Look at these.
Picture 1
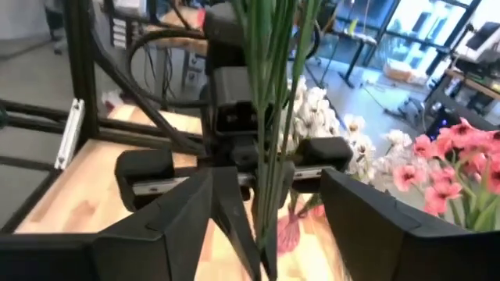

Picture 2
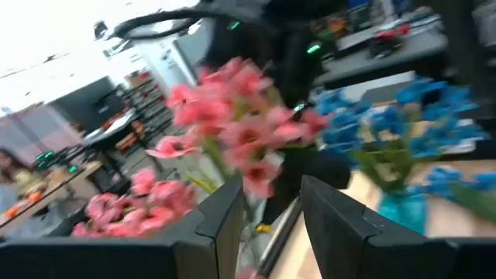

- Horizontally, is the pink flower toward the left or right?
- Left
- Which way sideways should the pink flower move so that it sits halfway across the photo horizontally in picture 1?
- Left
